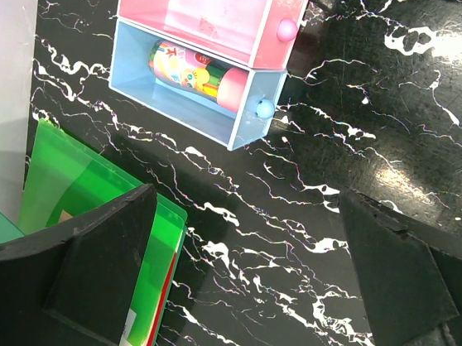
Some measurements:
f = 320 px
- To reach the pink bin located at (x=238, y=11), does the light blue bin located at (x=129, y=36) need to go left or right, judging by the image?
- right
- Would a 10 cm forward shift leave the gripper's fingertips beyond the light blue bin located at (x=129, y=36)? Yes or no?
- no
- If the gripper moves 50 cm straight forward, do its fingertips undershoot the position level with the pink bin located at (x=238, y=11)? Yes or no?
- no
